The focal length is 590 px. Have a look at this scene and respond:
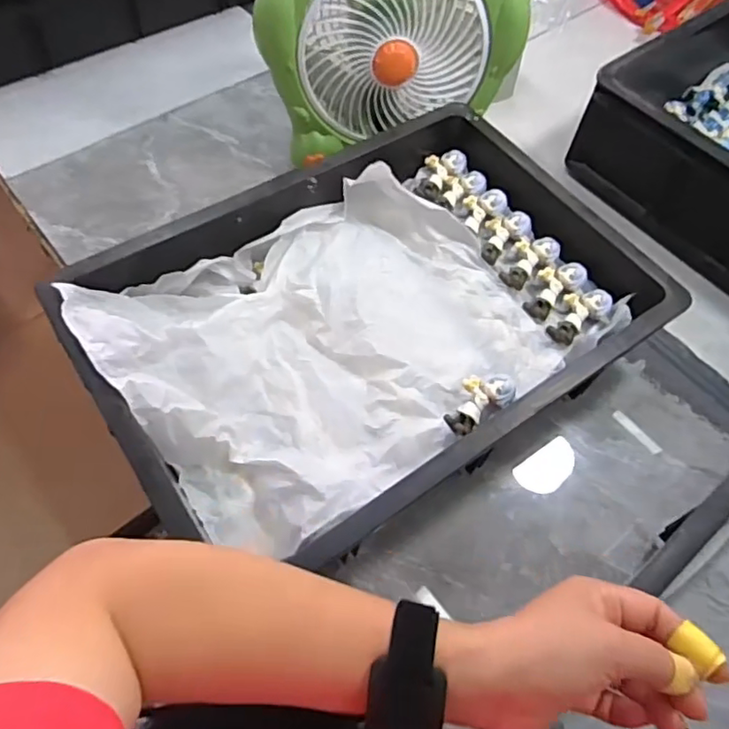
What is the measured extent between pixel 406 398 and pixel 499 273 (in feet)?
0.571

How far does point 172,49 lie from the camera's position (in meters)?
0.773

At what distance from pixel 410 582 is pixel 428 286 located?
263 mm

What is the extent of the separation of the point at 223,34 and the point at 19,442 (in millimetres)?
1209

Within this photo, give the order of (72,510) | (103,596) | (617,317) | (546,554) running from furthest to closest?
(72,510), (617,317), (546,554), (103,596)

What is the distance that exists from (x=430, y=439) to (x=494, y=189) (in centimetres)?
27.5

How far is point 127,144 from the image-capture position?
2.208 ft

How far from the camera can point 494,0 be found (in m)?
0.542

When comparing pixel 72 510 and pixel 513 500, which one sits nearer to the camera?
pixel 513 500

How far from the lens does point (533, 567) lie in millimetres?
461

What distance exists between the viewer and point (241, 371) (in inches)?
18.95

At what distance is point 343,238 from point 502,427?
245 millimetres

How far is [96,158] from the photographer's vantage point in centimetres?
66.3

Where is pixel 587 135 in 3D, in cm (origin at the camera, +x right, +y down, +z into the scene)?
(24.1, -24.7, 63.9)

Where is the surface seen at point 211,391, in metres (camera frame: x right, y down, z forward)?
(-0.119, 0.021, 0.460)

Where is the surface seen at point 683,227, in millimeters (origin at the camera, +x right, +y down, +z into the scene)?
(340, -146, 630)

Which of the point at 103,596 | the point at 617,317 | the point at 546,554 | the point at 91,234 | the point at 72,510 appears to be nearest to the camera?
the point at 103,596

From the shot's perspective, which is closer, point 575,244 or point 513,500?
point 513,500

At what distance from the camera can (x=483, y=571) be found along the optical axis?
460 millimetres

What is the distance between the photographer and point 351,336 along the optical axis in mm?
508

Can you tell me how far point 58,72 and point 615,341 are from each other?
0.724m

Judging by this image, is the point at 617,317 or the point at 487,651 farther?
the point at 617,317

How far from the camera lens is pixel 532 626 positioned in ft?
0.916
